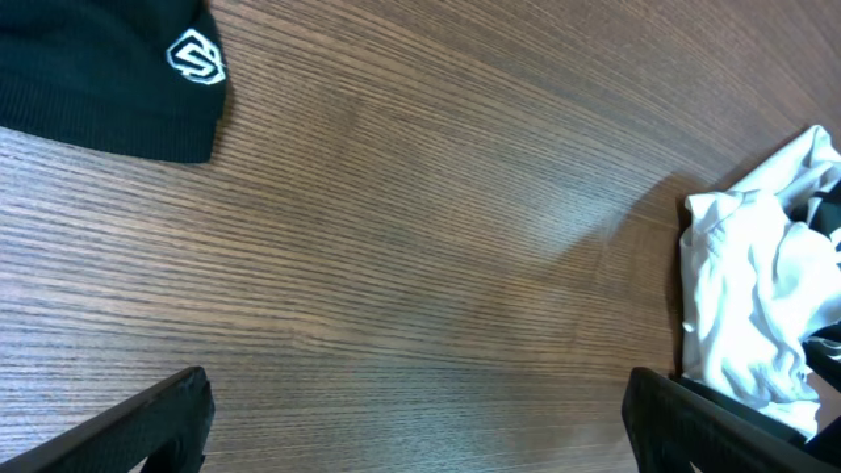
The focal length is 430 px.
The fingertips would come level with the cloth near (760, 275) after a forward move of 15 cm.
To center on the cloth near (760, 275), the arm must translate right.
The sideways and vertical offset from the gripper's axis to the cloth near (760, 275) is 21 cm to the right and 6 cm down.
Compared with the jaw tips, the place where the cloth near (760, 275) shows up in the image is higher.
